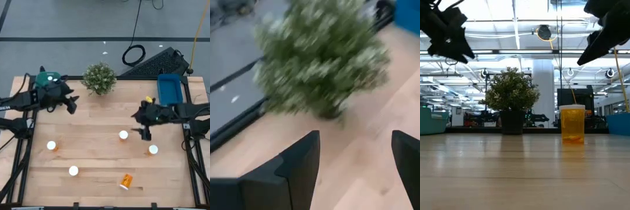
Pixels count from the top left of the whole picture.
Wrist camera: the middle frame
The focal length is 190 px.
vertical aim offset for the plant at [321, 55], gripper frame (centimeters) = 4 up
the plant at [321, 55] lateral displacement from the jaws (centimeters) = 3 left
the plant at [321, 55] ahead of fingertips along the tool axis (centimeters) = 12
